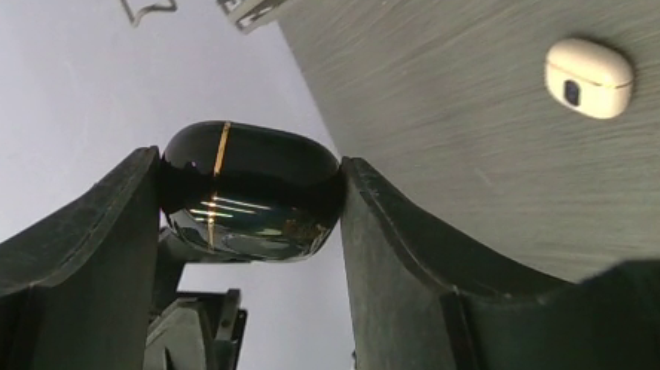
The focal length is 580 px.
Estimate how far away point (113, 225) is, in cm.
9.5
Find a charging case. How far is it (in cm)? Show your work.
Position in the image: (589, 76)
Edge pixels: (577, 111), (599, 44)
Apparent size = √((599 − 577)² + (111 − 44)²) = 71 px
Real size ≈ 4.3 cm
Distance from the camera = focal length × real size ÷ apparent size = 580 × 4.3 ÷ 71 = 35.1 cm
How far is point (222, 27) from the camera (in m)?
0.896
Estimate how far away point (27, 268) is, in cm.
7.6
